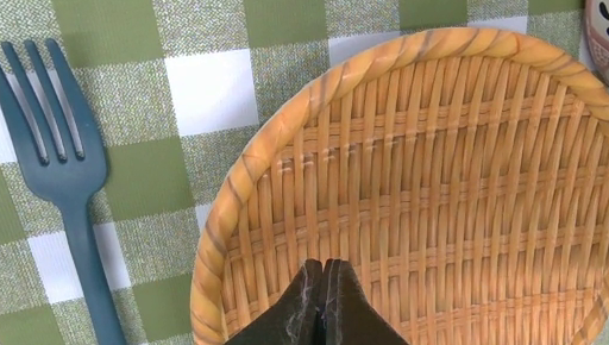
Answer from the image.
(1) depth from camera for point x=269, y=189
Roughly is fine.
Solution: 159 millimetres
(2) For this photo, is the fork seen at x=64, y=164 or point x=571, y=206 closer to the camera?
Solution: the fork seen at x=64, y=164
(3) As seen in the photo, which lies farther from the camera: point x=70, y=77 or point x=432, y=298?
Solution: point x=432, y=298
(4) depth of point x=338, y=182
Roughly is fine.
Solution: 169 millimetres
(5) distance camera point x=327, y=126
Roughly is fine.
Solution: 158 millimetres
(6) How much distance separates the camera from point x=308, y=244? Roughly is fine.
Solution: 173 millimetres
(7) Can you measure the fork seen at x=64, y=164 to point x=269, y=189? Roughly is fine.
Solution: 60 millimetres
